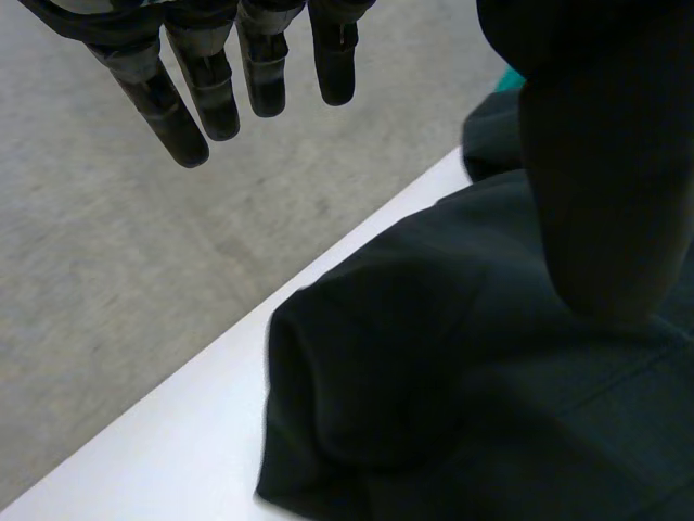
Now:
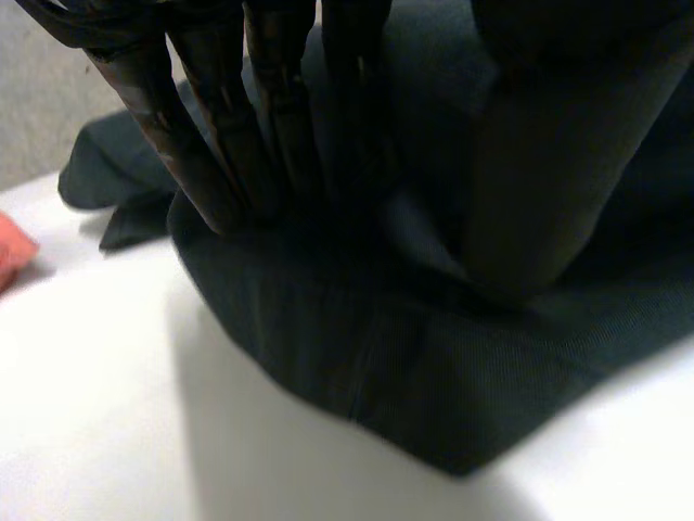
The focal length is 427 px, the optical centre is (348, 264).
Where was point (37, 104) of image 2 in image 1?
[45, 404]
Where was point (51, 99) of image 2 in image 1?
[57, 394]
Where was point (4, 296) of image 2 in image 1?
out of view
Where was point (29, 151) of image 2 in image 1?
[42, 450]
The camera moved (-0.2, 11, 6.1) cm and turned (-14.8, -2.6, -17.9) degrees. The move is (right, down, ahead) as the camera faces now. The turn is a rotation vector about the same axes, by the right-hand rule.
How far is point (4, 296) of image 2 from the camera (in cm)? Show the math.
Same point in image 1: out of view, so can't triangulate
Depth by eye ≈ 23.8 cm
